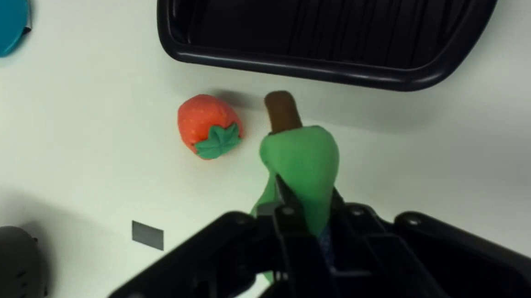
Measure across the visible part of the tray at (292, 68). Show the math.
Physical size ≈ 23.3 cm
Edges: (159, 39), (478, 39)
Size in the image = 478 − 159 = 319 px
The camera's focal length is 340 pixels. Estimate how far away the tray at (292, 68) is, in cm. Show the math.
Depth = focal length × physical size ÷ size in the image = 340 × 23.3 ÷ 319 = 24.8 cm
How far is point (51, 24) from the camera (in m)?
0.382
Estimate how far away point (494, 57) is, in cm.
22.7
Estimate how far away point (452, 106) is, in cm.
23.5
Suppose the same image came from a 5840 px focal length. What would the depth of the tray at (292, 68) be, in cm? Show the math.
Depth = focal length × physical size ÷ size in the image = 5840 × 23.3 ÷ 319 = 426.6 cm
